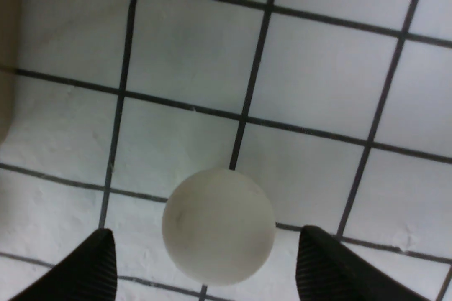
(1) Edge to edge, how wide is the plain ball seen at column 218, row 220 (inches)? Number only.
Solution: 1.5
(2) Estimate the distance between the camera and the plain ball seen at column 218, row 220. Answer in inches. Number only.
Solution: 4.7
